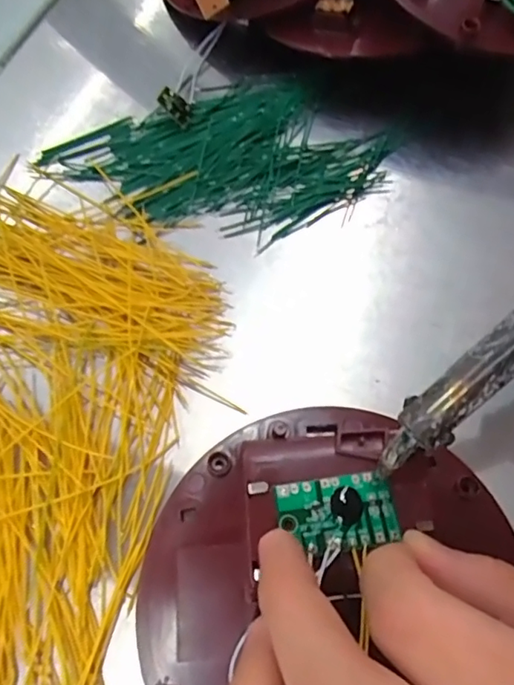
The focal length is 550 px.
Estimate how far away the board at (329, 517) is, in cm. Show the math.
Endpoints: (278, 525), (394, 504)
Physical span ≈ 3.5 cm
Apparent span = √((394 - 278)² + (525 - 504)²) = 118 px
Depth = focal length · physical span / apparent span = 550 · 3.5 / 118 = 16.3 cm
